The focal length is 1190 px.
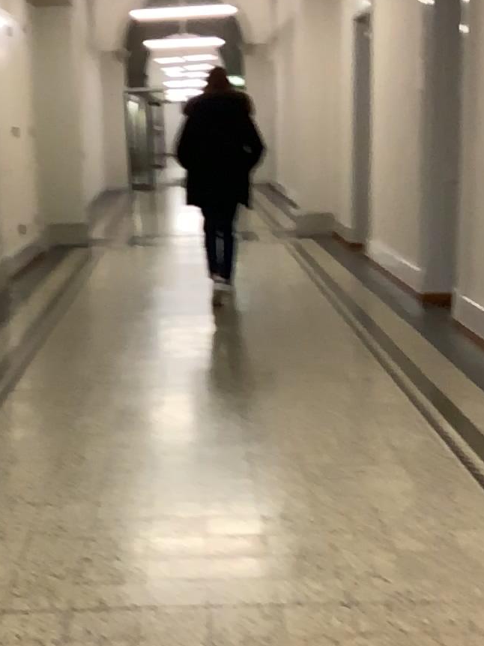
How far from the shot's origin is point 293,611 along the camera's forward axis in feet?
11.1

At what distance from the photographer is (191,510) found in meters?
4.26

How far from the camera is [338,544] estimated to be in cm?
392

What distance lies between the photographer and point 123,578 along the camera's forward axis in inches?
143
